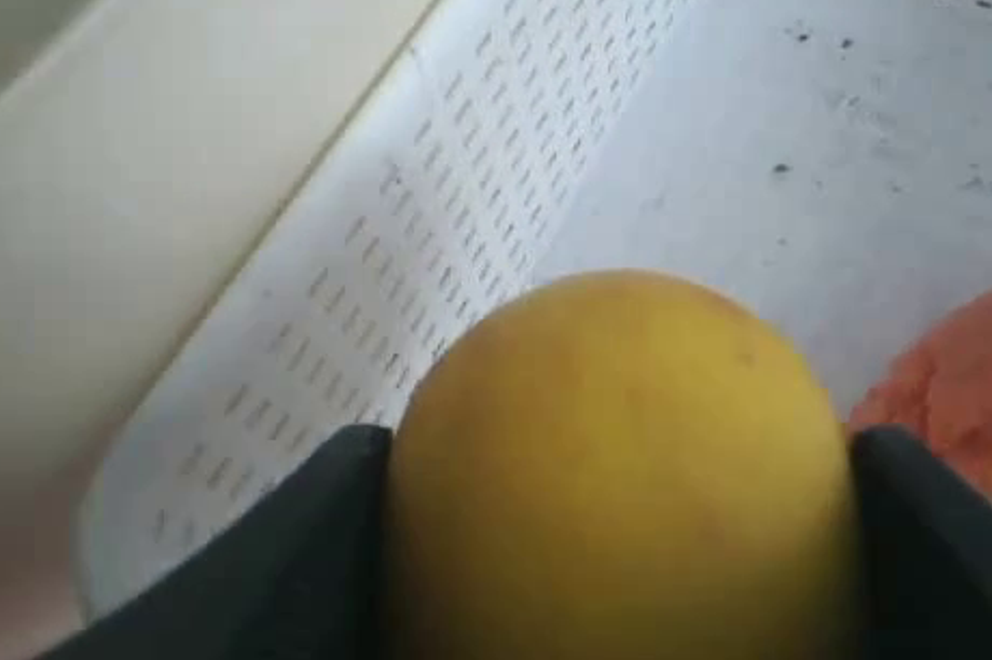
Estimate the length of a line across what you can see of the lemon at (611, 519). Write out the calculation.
Actual size ≈ 4.3 cm
Endpoints: (389, 519), (852, 519)
Size in the image = 852 - 389 = 463 px
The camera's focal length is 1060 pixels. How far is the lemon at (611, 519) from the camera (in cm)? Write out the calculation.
Distance = focal length * actual size / size in the image = 1060 * 4.3 / 463 = 9.8 cm
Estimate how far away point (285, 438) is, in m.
0.167
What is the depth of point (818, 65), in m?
0.263
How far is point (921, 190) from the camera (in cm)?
24.5
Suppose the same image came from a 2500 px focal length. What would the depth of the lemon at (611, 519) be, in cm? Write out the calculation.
Distance = focal length * actual size / size in the image = 2500 * 4.3 / 463 = 23.2 cm
